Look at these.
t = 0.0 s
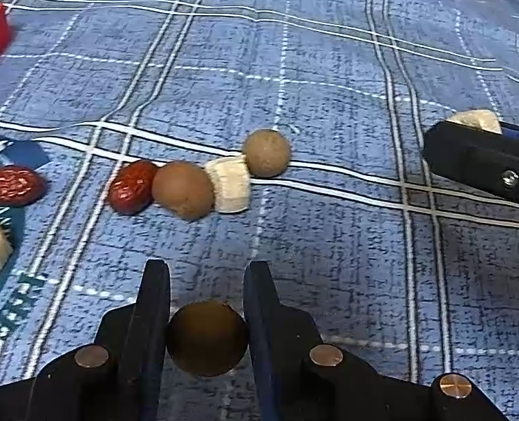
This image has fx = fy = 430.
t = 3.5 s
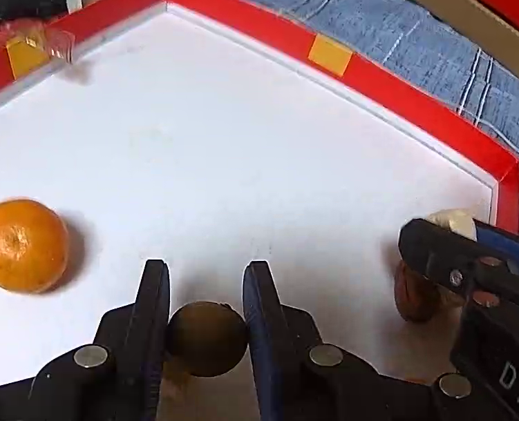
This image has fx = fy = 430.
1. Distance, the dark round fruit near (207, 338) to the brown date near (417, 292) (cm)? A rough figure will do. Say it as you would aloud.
ten centimetres
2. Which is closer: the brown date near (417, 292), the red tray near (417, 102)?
the brown date
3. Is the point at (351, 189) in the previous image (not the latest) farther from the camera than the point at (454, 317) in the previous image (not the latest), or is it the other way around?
the point at (351, 189) in the previous image (not the latest)
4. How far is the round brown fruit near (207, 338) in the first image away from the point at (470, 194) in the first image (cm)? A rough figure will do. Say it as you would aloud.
seventeen centimetres
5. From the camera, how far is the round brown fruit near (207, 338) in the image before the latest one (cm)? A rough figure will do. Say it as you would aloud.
ten centimetres
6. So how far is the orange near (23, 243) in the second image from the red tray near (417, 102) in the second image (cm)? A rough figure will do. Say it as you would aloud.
twenty-two centimetres
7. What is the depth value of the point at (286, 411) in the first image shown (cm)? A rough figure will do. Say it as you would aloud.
seven centimetres
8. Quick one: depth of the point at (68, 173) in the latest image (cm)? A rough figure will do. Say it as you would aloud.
seventeen centimetres
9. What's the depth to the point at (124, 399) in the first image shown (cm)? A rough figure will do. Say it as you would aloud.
seven centimetres
